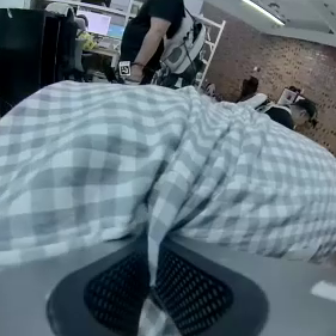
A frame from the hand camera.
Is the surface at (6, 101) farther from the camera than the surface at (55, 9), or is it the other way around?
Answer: the surface at (55, 9)
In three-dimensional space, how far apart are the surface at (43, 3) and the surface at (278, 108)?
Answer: 4.18m
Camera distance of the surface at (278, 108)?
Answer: 1.47m
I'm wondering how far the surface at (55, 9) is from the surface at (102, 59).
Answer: 2.00m
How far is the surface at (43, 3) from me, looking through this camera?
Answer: 2.07m
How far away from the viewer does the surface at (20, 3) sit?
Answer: 1.65m
